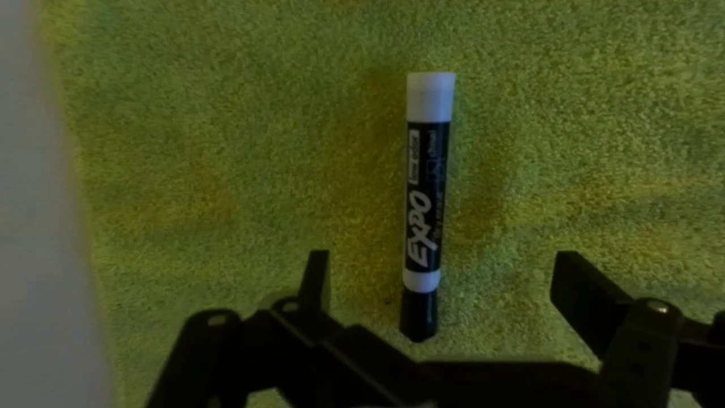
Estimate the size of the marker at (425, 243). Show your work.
True size ≈ 12.2 cm
Opposite edges: (423, 341), (431, 73)
Size in the image = √((431 − 423)² + (341 − 73)²) = 268 px
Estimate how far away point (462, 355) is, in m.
0.215
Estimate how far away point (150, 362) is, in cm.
25.2
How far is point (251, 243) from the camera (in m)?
0.214
